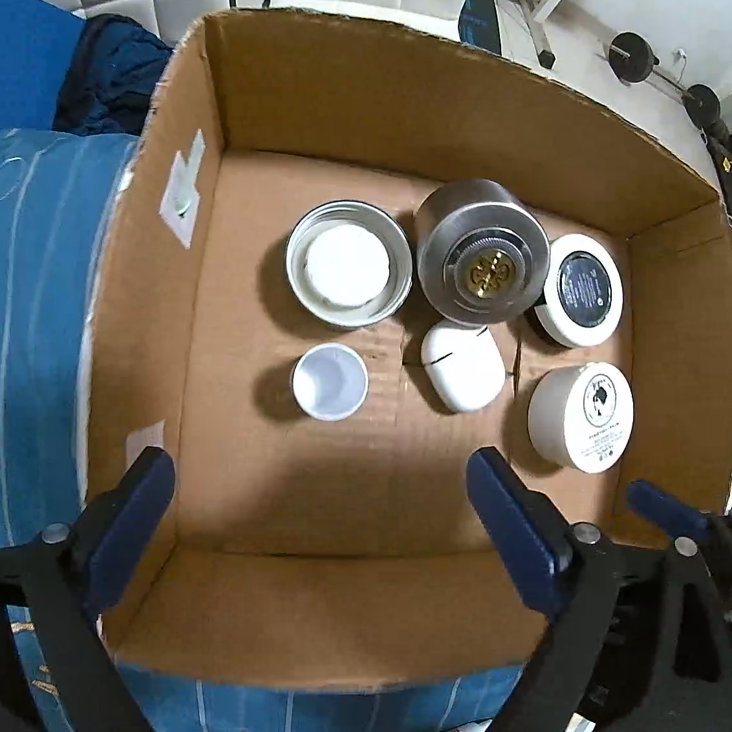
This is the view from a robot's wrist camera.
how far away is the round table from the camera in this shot I can't tell, because I don't see any round table.
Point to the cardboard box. column 316, row 598
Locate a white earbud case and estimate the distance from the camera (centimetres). column 463, row 366, 20.5 cm
